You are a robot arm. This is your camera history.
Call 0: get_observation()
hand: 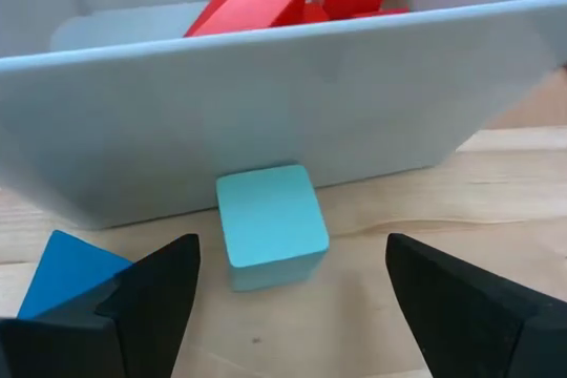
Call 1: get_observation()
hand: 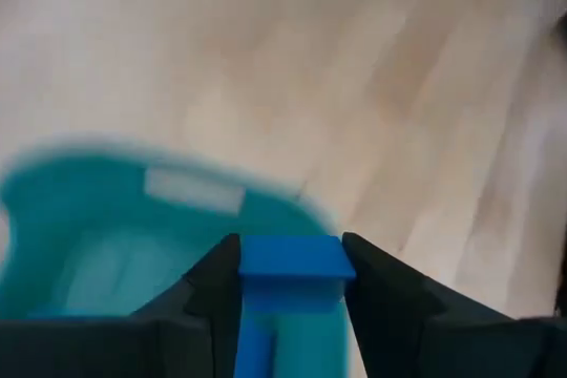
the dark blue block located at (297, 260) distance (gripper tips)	0.8 in.
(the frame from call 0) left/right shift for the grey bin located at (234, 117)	Left: 0.6 in.
